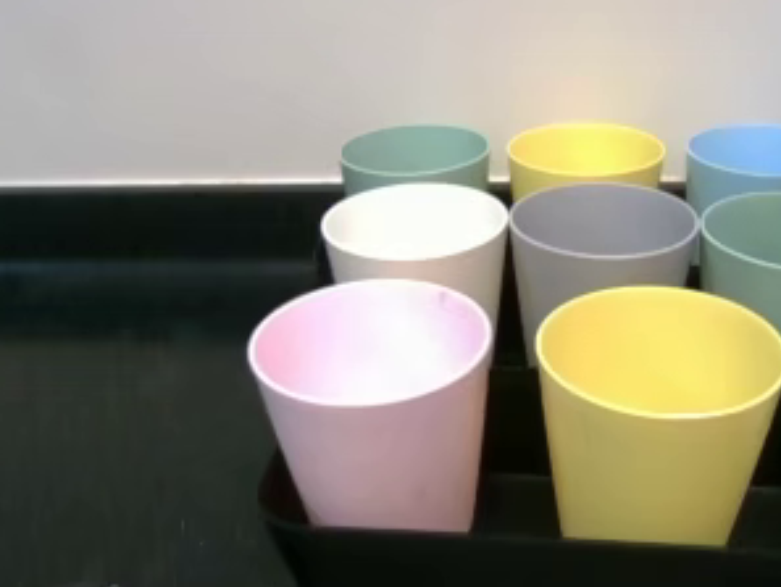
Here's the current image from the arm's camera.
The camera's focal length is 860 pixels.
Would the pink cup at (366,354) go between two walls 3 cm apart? no
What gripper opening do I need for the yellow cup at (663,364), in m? 0.07 m
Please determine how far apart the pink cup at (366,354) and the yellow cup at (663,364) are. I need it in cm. 11 cm
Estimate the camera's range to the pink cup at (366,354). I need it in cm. 30 cm
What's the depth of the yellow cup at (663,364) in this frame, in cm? 30 cm
